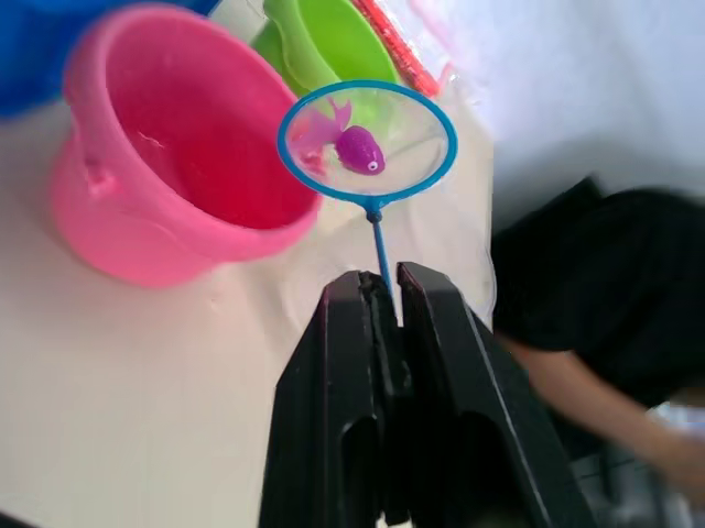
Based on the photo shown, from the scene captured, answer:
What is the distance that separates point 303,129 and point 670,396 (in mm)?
888

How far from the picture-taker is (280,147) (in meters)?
0.190

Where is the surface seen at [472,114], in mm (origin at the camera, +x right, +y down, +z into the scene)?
(196, -239, 706)

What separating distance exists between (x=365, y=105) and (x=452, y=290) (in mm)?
142

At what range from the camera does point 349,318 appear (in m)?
0.070

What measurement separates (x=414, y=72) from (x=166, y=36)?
49.1cm

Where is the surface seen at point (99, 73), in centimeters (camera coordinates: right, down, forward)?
(-9.0, -6.7, 15.2)

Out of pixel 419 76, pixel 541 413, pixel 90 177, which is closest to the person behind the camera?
pixel 541 413

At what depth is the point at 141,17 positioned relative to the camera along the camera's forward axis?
0.563ft

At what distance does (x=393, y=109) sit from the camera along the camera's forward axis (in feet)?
0.643

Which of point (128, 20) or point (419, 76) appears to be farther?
point (419, 76)

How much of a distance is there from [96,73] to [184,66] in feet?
0.195

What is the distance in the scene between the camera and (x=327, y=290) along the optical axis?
3.11 inches

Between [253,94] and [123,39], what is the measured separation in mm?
65

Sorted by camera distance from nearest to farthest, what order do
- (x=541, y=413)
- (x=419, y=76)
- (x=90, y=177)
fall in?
(x=541, y=413)
(x=90, y=177)
(x=419, y=76)

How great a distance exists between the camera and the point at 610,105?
0.786 meters

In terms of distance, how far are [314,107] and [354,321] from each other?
0.151 m

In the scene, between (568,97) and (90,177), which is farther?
(568,97)

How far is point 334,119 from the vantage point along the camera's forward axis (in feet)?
0.638

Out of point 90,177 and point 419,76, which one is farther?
point 419,76

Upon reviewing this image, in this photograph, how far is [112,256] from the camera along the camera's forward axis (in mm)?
204

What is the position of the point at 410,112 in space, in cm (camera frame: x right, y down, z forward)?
(2.6, -6.7, 19.7)

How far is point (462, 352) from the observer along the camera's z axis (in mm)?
62
